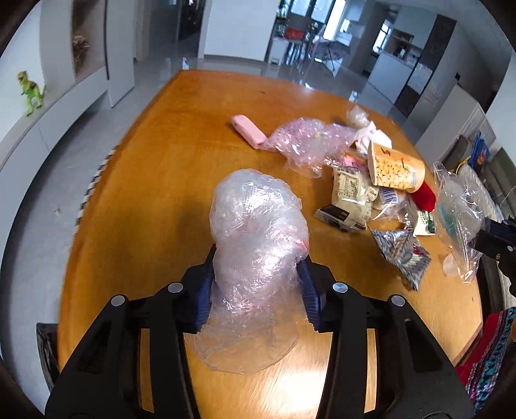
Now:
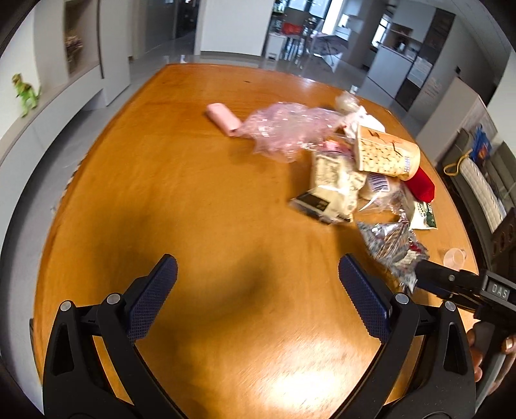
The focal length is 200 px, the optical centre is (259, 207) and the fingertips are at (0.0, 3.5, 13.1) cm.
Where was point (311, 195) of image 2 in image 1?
[335, 207]
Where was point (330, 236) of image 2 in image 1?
[349, 242]
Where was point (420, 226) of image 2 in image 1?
[422, 233]
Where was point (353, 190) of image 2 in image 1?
[368, 202]
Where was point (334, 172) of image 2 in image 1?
[353, 187]
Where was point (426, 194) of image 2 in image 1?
[428, 205]
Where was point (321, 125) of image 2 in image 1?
[340, 142]
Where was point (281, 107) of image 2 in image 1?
[303, 123]
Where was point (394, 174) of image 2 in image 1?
[402, 188]
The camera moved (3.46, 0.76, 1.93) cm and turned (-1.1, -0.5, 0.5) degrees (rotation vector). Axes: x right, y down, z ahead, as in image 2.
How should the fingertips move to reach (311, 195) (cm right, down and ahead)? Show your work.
Same point in image 1: (335, 207)
Lens distortion: too large to triangulate
Depth by eye ≈ 19.6 cm
Right of the camera ≈ 5.3 cm
Down from the camera ≈ -1.2 cm
Offset = (right, down, depth) - fingertips = (5.3, -1.2, 19.6) - (0.0, 3.5, 13.1) = (5.3, -4.7, 6.5) cm
If I closed now, would that point be between the fingertips? no
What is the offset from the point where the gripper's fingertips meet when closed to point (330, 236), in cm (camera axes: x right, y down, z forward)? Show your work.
Same point in image 1: (349, 242)
Lens distortion: too large to triangulate
Depth by eye ≈ 20.2 cm
Right of the camera ≈ 7.6 cm
Down from the camera ≈ 3.1 cm
Offset = (right, down, depth) - fingertips = (7.6, 3.1, 20.2) - (0.0, 3.5, 13.1) = (7.6, -0.4, 7.1) cm
If I closed now, would that point be between the fingertips? no
